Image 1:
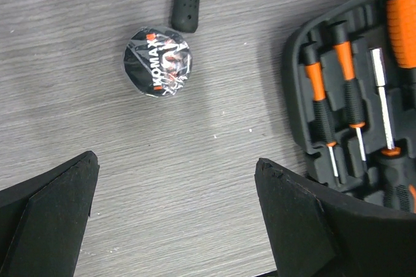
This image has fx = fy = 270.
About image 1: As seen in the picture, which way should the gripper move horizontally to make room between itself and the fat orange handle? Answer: left
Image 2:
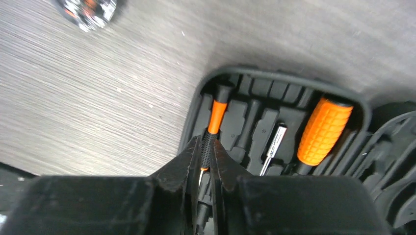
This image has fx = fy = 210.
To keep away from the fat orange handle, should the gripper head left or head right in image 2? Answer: left
